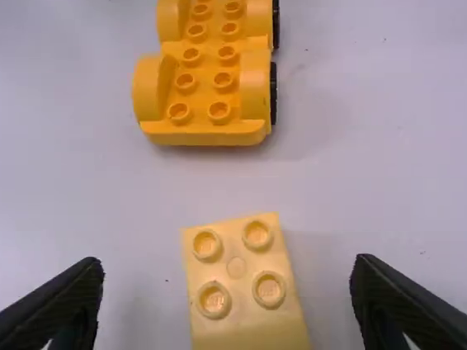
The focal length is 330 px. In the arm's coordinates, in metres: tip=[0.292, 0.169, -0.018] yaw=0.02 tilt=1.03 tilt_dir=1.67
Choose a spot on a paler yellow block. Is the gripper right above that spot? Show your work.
Paler yellow block: at (245, 308)
Where the gripper would land: (230, 275)
Error right in the picture ≈ 0.004 m
Error up in the picture ≈ -0.009 m
Picture right, in the arm's axes = (cos(yaw), sin(yaw)) = (cos(0.02), sin(0.02)) = (1.000, 0.020)
Picture up, in the arm's axes = (-sin(yaw), cos(yaw)) = (-0.020, 1.000)
Move = error right × picture right + error up × picture up = 0.004 × (1.000, 0.020) + (-0.009) × (-0.020, 1.000) = (0.004, -0.009) m
Target = tip + move = (0.292, 0.169) + (0.004, -0.009) = (0.296, 0.160) m
Length of the move = √(0.004² + (-0.009)²) = 0.010 m
Lined up (within 0.02 m)? 0.010 < 0.02, so yes
